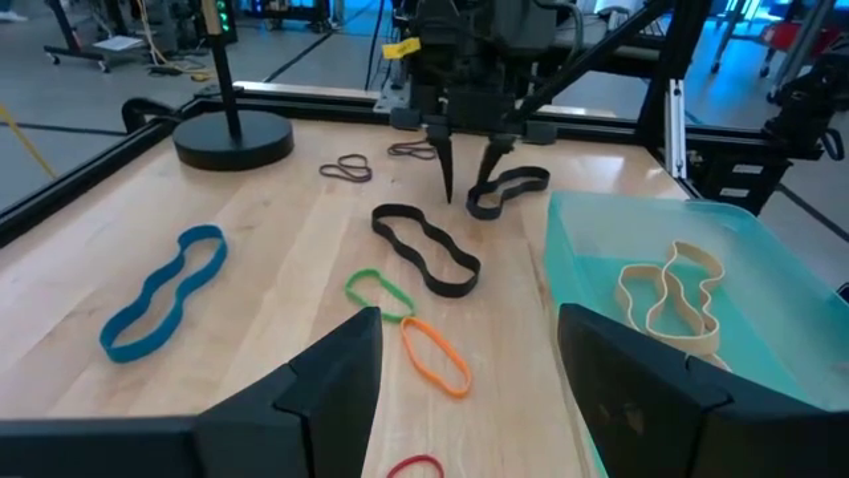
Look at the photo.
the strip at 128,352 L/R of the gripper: left
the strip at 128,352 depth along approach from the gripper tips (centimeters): 15.1
